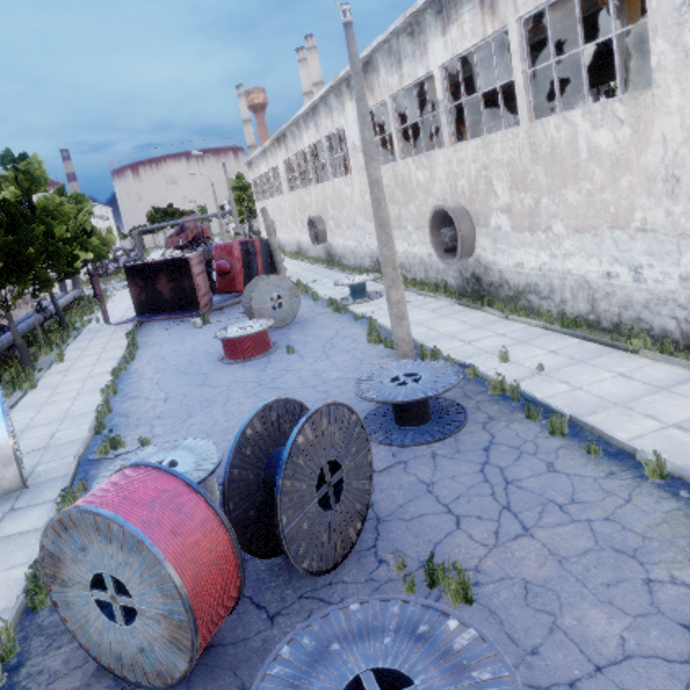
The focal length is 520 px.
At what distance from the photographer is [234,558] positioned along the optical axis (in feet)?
18.9

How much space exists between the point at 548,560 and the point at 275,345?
12212mm

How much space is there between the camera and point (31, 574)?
7.34m

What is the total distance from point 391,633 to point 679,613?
2.98m

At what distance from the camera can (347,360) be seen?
1494 centimetres

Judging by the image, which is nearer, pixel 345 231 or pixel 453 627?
pixel 453 627

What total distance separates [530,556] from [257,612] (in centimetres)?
331

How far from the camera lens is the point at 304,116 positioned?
32.0 metres

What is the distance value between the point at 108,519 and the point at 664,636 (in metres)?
5.36

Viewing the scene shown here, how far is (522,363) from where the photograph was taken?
12.5 m

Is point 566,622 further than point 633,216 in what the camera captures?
No

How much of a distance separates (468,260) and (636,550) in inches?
516

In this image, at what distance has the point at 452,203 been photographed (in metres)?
18.4

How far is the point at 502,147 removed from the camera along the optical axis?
14.9m

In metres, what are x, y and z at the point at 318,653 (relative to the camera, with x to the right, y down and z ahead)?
(-0.26, 2.57, 4.74)

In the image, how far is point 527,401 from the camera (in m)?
10.6

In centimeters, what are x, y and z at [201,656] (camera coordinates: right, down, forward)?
(-160, 337, 604)

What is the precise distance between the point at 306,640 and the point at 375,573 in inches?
82.6

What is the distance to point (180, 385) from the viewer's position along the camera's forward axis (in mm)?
15498

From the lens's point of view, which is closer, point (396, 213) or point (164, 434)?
point (164, 434)

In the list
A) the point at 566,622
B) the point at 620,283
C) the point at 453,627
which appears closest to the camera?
the point at 453,627

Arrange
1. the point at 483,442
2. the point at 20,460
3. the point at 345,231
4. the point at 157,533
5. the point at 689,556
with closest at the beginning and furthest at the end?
1. the point at 157,533
2. the point at 689,556
3. the point at 483,442
4. the point at 20,460
5. the point at 345,231

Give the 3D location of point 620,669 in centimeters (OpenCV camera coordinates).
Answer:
(243, 285, 524)
